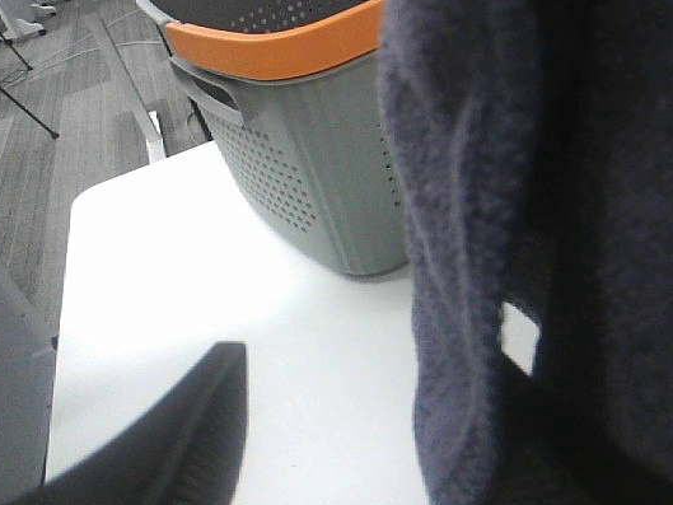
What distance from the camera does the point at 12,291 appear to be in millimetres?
1588

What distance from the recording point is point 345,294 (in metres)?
0.473

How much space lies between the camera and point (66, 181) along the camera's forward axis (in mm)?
2693

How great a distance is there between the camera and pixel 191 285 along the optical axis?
0.552 metres

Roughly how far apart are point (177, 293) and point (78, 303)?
0.318 feet

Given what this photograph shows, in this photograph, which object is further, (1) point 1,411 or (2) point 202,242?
(1) point 1,411

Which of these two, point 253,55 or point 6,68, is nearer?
point 253,55

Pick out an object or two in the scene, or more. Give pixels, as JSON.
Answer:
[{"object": "towel", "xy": [579, 192]}]

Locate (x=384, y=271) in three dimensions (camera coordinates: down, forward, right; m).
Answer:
(0.014, 0.472, 0.036)

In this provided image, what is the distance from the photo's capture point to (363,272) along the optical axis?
1.528 feet

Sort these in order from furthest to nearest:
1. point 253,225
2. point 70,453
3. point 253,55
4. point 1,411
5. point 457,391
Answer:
1. point 1,411
2. point 253,225
3. point 70,453
4. point 253,55
5. point 457,391

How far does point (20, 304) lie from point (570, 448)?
1.725 meters

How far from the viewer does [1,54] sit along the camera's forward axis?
4.002 meters

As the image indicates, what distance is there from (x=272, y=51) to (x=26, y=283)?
2181 mm

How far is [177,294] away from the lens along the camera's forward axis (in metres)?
0.548

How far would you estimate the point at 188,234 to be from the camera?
1.978 feet

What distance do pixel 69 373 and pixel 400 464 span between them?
291 millimetres

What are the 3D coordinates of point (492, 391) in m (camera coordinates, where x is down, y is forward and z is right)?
(0.020, 0.091, 0.022)
